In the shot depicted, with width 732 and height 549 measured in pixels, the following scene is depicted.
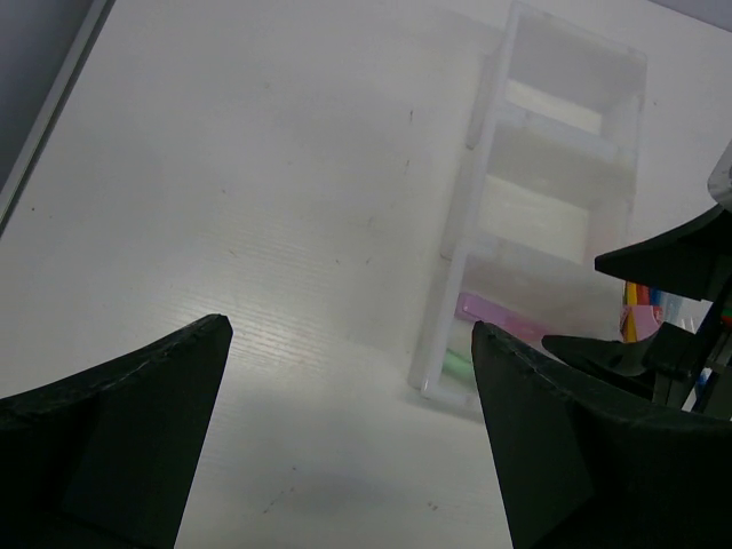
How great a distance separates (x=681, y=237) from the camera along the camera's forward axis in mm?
241

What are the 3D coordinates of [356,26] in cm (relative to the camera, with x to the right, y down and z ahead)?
(-1.0, -25.7, 45.6)

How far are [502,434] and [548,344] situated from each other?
0.178 metres

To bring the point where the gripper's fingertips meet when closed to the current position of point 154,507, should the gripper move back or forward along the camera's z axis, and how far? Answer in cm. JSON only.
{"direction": "back", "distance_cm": 4.8}

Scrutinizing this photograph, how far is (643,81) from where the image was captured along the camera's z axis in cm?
44.3

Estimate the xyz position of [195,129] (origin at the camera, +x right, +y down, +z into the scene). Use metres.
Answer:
(-0.153, -0.134, 0.400)

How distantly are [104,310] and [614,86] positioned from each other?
52.1cm

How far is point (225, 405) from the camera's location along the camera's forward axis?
354 millimetres

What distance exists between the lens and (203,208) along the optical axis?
0.386 meters

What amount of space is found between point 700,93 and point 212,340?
2.083 ft

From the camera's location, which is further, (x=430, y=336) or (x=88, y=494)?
(x=430, y=336)

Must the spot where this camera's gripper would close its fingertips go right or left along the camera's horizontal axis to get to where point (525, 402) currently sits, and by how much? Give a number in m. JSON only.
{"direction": "right", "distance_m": 0.041}

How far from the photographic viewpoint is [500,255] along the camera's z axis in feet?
1.118

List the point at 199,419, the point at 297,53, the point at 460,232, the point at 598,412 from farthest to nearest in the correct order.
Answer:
the point at 297,53 → the point at 460,232 → the point at 199,419 → the point at 598,412

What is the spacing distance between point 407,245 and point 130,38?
31.8 centimetres

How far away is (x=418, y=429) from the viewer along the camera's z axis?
0.377 m

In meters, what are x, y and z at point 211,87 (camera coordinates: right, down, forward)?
(-0.143, -0.177, 0.412)

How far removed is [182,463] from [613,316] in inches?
14.37

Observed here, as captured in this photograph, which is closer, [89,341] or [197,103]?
[89,341]

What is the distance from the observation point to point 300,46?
0.439 meters

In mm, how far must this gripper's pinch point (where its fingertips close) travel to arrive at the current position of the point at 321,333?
235

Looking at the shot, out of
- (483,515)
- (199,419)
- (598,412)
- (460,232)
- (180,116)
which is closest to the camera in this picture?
(598,412)

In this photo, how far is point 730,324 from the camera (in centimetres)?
19.1

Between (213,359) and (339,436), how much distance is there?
249 mm

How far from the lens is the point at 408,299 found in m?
0.401

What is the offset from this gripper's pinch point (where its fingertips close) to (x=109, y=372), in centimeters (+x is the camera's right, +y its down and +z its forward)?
(-4.8, 0.3, -5.5)
